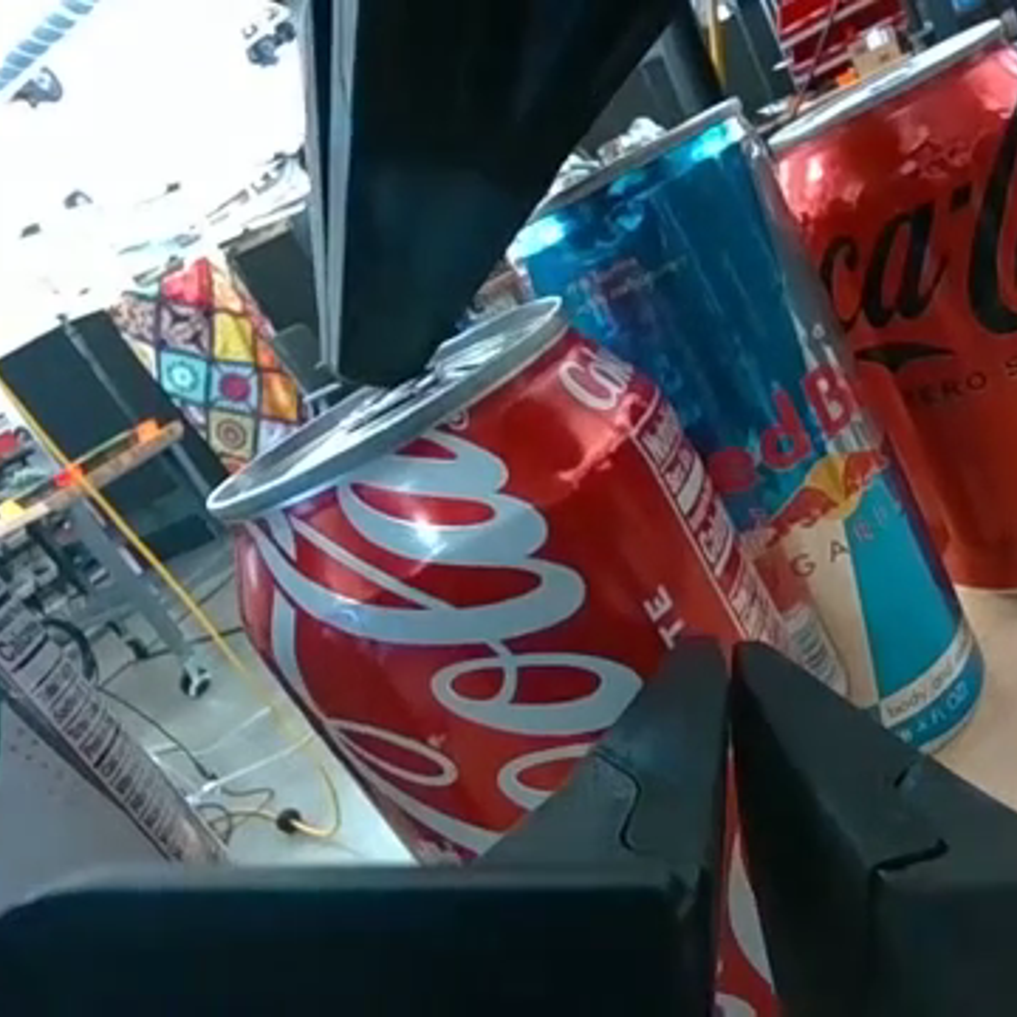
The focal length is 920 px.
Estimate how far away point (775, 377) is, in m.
0.16
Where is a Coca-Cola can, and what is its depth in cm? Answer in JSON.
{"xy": [495, 622], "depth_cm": 10.4}
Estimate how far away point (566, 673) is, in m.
0.11
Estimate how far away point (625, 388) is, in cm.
11.4
